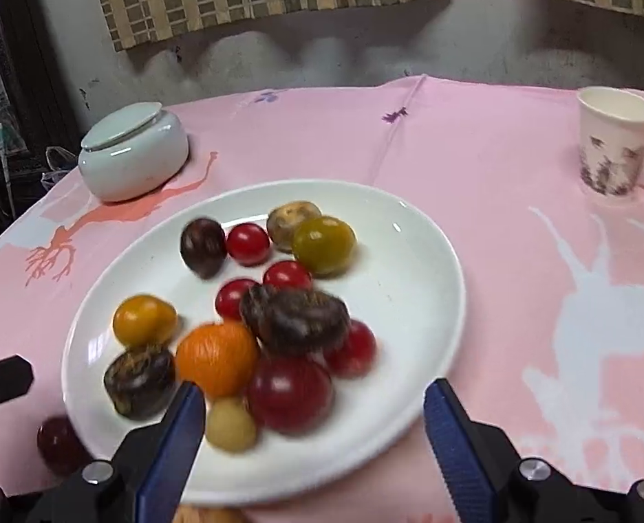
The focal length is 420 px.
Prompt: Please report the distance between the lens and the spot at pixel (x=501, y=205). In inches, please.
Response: 12.4 inches.

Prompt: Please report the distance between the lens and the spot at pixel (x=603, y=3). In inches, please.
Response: 21.5 inches.

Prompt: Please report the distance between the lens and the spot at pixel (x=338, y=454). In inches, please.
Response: 7.0 inches.

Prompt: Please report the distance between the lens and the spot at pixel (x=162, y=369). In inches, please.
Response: 8.7 inches.

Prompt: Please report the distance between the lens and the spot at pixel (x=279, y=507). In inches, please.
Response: 7.0 inches.

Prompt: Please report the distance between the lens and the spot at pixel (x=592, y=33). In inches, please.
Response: 27.2 inches.

